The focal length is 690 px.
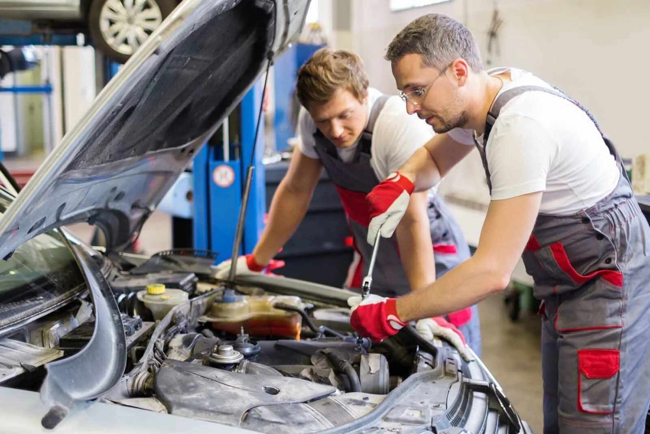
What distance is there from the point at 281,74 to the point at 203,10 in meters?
5.47

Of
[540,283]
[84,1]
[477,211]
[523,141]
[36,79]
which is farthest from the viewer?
[36,79]

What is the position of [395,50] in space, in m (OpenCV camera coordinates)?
(0.18, -0.43, 1.80)

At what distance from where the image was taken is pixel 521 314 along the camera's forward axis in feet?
17.2

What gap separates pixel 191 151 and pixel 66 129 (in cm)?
335

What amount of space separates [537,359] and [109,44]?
123 inches

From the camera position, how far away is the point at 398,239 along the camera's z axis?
2428 mm

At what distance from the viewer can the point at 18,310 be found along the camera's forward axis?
5.55 feet

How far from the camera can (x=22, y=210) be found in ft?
4.64

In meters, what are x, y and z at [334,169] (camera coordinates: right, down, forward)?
(0.04, -0.19, 2.70)

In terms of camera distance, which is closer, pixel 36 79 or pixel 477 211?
pixel 477 211

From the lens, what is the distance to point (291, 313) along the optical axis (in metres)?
2.25

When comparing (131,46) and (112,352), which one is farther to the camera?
(131,46)

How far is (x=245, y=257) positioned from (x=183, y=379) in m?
1.40

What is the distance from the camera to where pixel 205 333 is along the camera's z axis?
207 centimetres

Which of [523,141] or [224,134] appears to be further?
[224,134]

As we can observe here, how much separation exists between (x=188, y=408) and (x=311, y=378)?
44cm

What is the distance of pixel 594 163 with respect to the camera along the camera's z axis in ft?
5.97

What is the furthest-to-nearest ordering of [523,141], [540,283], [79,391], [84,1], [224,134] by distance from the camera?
[224,134] > [84,1] > [540,283] > [523,141] > [79,391]

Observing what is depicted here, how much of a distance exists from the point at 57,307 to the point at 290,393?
2.25 feet

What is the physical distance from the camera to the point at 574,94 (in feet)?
12.5

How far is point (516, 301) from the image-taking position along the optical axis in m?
5.04

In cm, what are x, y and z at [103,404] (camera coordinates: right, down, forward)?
(-45, 38, 140)
